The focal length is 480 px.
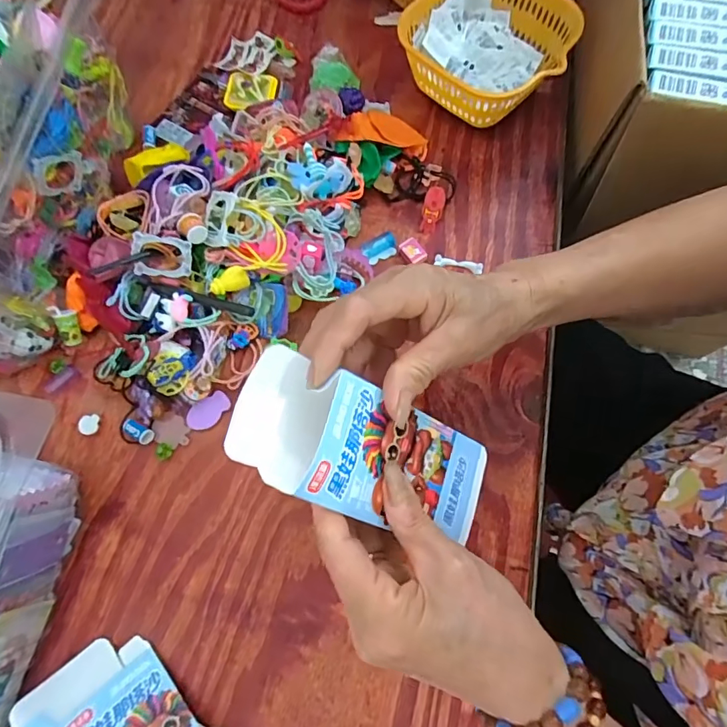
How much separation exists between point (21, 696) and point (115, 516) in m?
0.119

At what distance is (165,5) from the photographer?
0.516 metres

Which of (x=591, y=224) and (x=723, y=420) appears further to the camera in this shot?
(x=591, y=224)

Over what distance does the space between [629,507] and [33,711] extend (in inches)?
16.81

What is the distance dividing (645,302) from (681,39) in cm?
19.9

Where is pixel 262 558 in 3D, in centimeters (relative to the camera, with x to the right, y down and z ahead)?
(-7.4, 14.2, 34.6)

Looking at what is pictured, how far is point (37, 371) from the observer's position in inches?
15.49

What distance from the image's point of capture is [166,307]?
370 mm

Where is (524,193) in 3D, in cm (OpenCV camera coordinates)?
(14.7, -15.5, 43.3)

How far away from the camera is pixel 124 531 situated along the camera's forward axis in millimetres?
355

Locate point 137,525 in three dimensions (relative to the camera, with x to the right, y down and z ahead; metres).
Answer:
(-0.170, 0.122, 0.356)

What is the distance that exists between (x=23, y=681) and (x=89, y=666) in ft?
0.143

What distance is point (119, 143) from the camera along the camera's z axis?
1.481 ft

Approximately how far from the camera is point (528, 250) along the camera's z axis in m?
0.414

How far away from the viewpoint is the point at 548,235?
41.6 centimetres

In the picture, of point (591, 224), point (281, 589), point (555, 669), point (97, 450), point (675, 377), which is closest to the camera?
point (555, 669)

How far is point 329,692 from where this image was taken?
12.57 inches

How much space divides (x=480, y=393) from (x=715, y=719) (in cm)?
22.2

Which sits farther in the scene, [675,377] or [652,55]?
[675,377]

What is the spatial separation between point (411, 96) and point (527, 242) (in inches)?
7.55

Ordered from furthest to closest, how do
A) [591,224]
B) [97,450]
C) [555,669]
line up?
[591,224]
[97,450]
[555,669]

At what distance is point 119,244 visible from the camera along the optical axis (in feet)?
1.266

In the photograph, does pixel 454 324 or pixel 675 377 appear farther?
pixel 675 377
